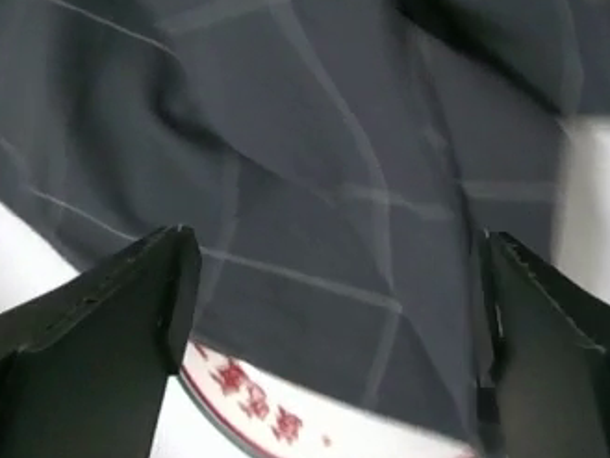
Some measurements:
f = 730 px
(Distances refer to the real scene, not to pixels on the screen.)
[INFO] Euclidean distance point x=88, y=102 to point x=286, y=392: 16.8 centimeters
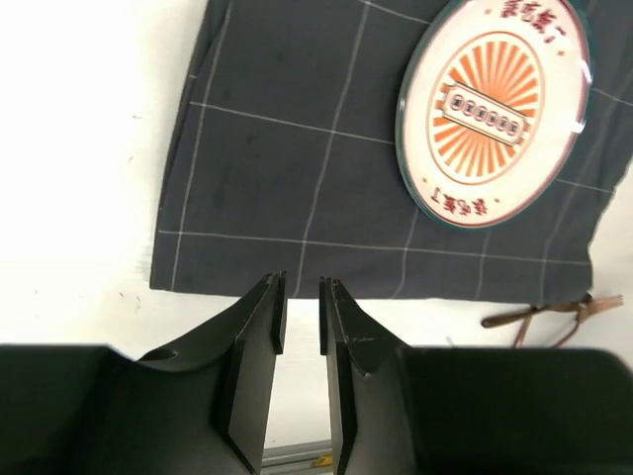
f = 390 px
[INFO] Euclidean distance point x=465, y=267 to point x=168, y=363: 36.0 centimeters
